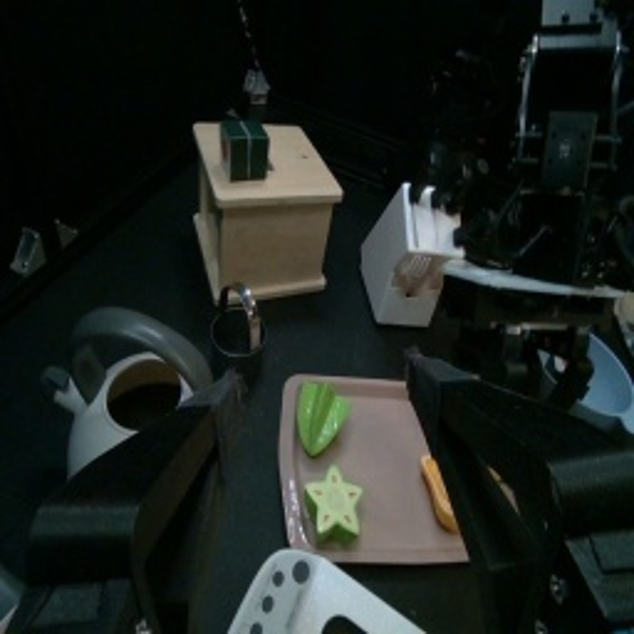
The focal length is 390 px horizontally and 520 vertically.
I want the one farther from the camera, the spot at (409, 82) or the spot at (75, 352).
Answer:
spot at (409, 82)
I want the one farther from the camera, the spot at (65, 224) or the spot at (281, 531).
Answer:
spot at (65, 224)
I want the one farther from the camera, the spot at (120, 186) or the spot at (236, 588).
Answer:
spot at (120, 186)
What is the depth value of the spot at (30, 442), in cm? Leave out the unit.
Answer:
33.9
